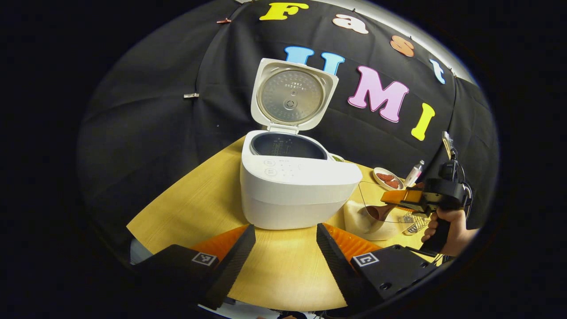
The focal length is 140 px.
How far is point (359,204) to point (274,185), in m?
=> Approx. 0.329 meters.
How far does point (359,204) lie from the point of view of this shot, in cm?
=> Approx. 37.6 centimeters.
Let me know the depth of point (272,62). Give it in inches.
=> Approx. 11.0 inches.
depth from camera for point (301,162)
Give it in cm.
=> Approx. 22.5 centimeters.
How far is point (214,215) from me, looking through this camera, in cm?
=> Approx. 28.5 centimeters.
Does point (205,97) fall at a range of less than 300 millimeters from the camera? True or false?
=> False.
